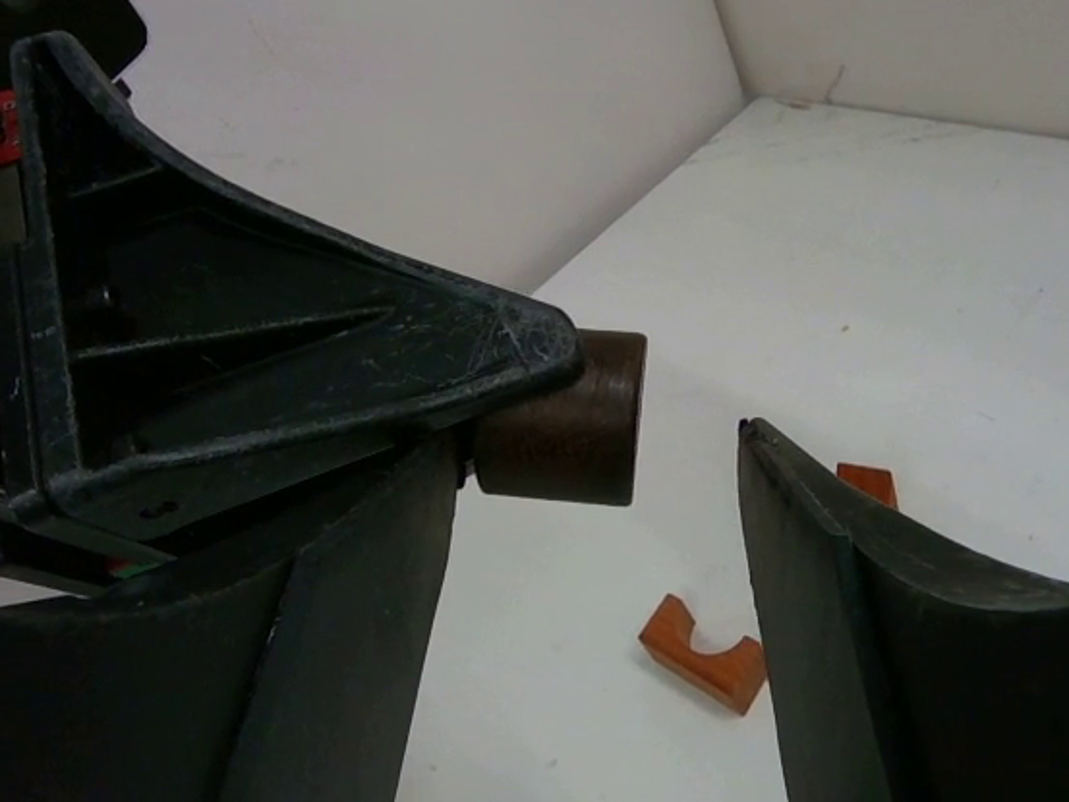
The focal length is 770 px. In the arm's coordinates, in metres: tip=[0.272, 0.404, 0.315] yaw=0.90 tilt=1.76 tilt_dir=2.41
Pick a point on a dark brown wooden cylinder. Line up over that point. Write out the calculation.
Dark brown wooden cylinder: at (559, 414)
Where the gripper would land: (595, 442)
Gap right in the image ≈ 0.000 m
Gap up in the image ≈ -0.008 m, ignoring height (the point only appears above the landing spot because of the viewpoint)
Image right, in the arm's axes = (cos(yaw), sin(yaw)) = (cos(0.90), sin(0.90)) = (0.622, 0.783)
Image up, in the arm's axes = (-sin(yaw), cos(yaw)) = (-0.783, 0.622)
Move = gap right × image right + gap up × image up = 0.000 × (0.622, 0.783) + (-0.008) × (-0.783, 0.622) = (0.006, -0.005) m
Target = tip + move = (0.272, 0.404) + (0.006, -0.005) = (0.278, 0.399) m
Length of the move = √(0.006² + (-0.005)²) = 0.008 m
Lined up before moving (within 0.02 m)? 0.008 < 0.02, so yes
